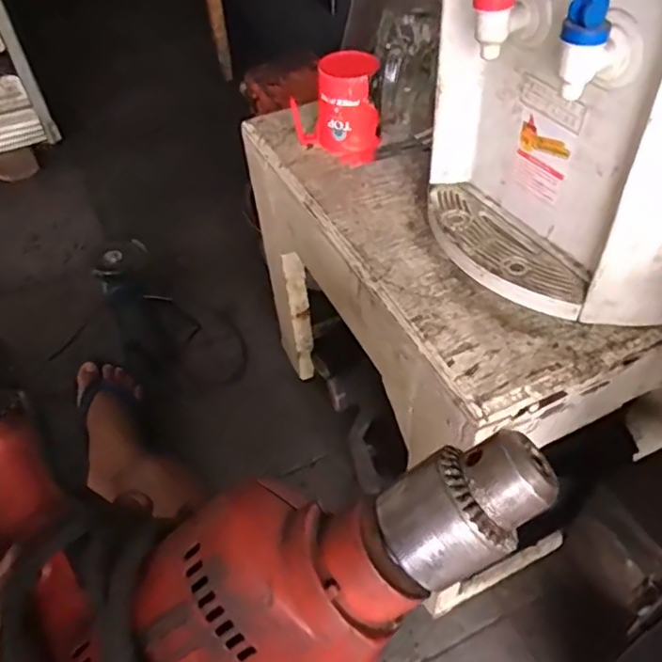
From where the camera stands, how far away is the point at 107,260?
3.446ft

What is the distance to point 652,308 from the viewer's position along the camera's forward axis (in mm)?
463

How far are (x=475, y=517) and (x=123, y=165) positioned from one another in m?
1.37

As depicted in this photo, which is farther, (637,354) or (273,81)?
(273,81)

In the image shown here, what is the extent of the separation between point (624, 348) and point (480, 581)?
15.78 inches

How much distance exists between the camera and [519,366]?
1.483 ft

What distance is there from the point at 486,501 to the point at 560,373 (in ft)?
0.92

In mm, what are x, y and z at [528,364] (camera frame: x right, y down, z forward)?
(149, 25, 453)

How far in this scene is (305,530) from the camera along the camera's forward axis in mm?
228

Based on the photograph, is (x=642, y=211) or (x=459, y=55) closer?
(x=642, y=211)

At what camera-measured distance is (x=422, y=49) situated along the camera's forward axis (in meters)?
0.62

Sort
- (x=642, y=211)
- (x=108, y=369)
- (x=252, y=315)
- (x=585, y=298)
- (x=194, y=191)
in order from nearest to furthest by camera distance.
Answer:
1. (x=642, y=211)
2. (x=585, y=298)
3. (x=108, y=369)
4. (x=252, y=315)
5. (x=194, y=191)

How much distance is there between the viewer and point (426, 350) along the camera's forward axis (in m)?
0.47

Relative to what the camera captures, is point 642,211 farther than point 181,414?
No

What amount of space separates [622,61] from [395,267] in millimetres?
227

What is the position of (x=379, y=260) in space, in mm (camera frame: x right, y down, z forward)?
(43, -62, 533)

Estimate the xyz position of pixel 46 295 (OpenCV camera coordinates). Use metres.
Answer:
(-0.511, -0.063, 1.083)

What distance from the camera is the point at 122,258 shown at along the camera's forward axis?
41.98 inches

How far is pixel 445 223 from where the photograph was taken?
54.1cm

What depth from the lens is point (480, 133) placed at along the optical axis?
1.742 feet

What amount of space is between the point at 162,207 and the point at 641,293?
121.7 cm

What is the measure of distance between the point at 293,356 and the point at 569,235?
1.696ft

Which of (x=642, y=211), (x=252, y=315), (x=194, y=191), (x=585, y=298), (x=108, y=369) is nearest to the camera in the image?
(x=642, y=211)
